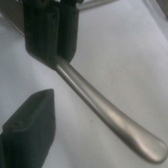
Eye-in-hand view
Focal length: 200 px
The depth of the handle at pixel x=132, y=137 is 0.132 metres.
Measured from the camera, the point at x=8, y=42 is 0.227 metres away.
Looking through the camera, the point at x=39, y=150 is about 0.077 metres away.
